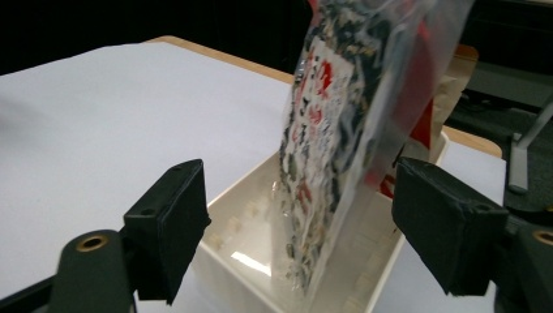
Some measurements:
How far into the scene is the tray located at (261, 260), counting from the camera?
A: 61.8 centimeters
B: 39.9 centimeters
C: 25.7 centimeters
C: 25.7 centimeters
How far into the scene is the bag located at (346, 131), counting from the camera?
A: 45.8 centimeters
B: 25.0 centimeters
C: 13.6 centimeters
C: 13.6 centimeters
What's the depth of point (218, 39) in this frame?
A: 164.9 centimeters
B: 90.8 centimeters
A: 164.9 centimeters
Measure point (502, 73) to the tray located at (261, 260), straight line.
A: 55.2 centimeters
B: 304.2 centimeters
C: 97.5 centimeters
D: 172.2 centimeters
D: 172.2 centimeters
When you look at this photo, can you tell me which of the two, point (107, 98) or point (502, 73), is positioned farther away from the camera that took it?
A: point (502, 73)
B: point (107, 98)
A: point (502, 73)
